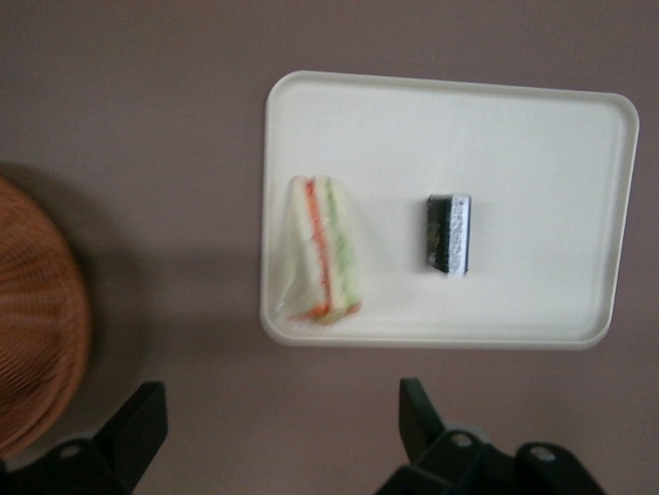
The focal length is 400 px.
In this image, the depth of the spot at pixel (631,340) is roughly 452 mm.
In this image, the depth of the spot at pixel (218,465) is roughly 440 mm.
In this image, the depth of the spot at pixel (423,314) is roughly 432 mm.
